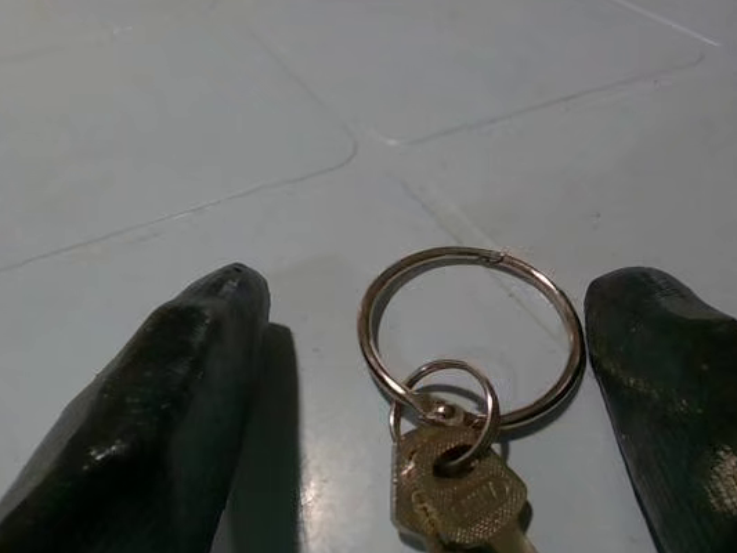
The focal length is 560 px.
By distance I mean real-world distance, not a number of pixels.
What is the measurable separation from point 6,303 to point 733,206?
164 mm

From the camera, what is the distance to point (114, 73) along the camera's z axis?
0.18m

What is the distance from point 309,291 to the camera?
0.12m

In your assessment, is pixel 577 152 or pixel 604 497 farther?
pixel 577 152

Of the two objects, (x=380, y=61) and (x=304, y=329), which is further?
(x=380, y=61)

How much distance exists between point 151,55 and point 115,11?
4.3 centimetres

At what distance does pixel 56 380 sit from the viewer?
0.350 feet

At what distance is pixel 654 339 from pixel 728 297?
4.6 cm

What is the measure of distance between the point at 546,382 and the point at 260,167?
0.09 m

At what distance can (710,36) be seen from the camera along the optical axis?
0.17 metres

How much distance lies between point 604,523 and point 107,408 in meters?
0.07

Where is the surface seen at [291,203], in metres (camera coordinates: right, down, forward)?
(-0.019, -0.018, 0.137)

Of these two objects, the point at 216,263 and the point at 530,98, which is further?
the point at 530,98

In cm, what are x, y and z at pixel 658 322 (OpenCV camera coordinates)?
(4.0, 0.6, 7.6)

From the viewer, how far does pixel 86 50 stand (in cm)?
19.6

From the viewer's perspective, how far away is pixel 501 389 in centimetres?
9.9

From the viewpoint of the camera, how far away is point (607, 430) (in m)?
0.09

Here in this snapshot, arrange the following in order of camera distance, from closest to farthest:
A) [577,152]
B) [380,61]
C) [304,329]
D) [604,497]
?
[604,497]
[304,329]
[577,152]
[380,61]

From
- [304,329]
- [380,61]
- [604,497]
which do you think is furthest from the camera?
[380,61]

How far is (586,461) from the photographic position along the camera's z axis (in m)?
0.09

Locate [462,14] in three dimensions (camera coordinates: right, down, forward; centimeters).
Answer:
(3.3, -9.2, 19.2)

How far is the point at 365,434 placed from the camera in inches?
3.77

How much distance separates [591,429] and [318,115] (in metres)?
0.11
